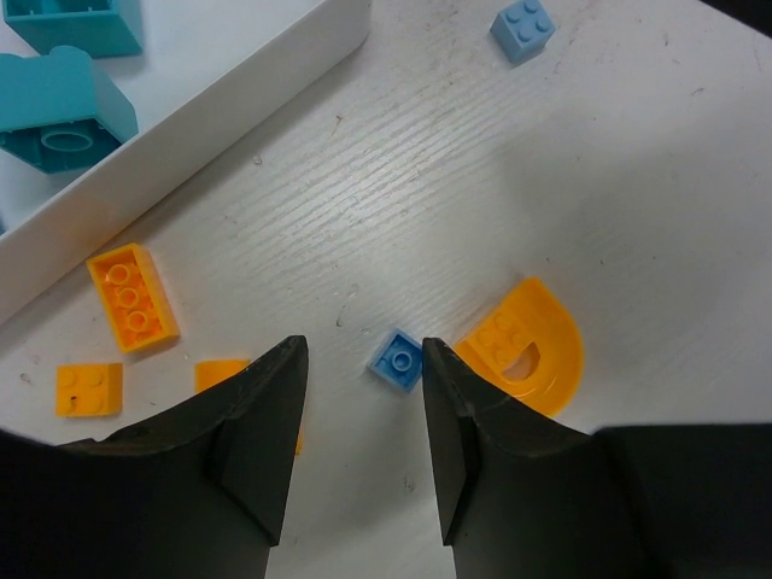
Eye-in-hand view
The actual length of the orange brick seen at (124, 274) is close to 3.2 centimetres.
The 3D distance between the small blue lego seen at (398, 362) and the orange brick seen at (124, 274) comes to 9.4 centimetres.
